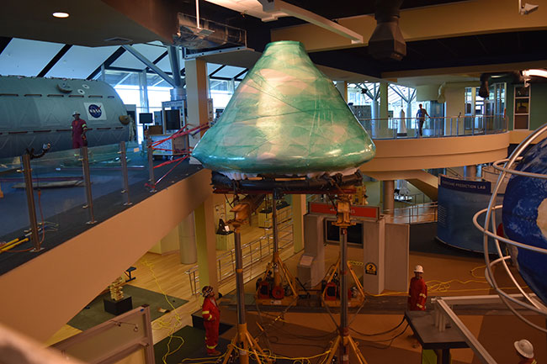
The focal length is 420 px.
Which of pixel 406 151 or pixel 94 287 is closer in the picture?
pixel 94 287

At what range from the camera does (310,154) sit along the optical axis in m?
6.30

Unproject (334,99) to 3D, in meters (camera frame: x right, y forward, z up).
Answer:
(1.06, 7.32, 1.43)

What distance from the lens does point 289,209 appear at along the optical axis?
2016 centimetres

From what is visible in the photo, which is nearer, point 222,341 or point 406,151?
point 222,341

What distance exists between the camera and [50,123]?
10.7 m

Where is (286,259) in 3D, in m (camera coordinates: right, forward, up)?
(0.46, 14.79, -2.71)

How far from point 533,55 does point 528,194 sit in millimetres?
16205

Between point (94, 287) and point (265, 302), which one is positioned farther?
point (265, 302)

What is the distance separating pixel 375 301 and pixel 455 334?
7.70 meters

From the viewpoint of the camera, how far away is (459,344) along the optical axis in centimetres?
325

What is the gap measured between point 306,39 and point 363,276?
6558 millimetres

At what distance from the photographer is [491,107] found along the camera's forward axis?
2420 cm

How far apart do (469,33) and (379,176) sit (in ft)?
24.6

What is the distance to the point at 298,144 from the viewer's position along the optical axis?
6379 mm

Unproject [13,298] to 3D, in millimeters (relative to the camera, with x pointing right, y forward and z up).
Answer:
(-2103, 3416, -938)

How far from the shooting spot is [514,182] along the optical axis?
7.04ft

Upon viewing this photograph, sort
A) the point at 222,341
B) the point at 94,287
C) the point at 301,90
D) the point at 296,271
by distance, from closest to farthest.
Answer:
the point at 94,287 < the point at 301,90 < the point at 222,341 < the point at 296,271

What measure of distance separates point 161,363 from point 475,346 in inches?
284

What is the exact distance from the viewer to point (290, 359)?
8.20 m

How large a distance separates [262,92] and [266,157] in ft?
4.57

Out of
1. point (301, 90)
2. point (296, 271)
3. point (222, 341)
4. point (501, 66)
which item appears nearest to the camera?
point (301, 90)

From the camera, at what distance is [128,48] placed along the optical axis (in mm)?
19297
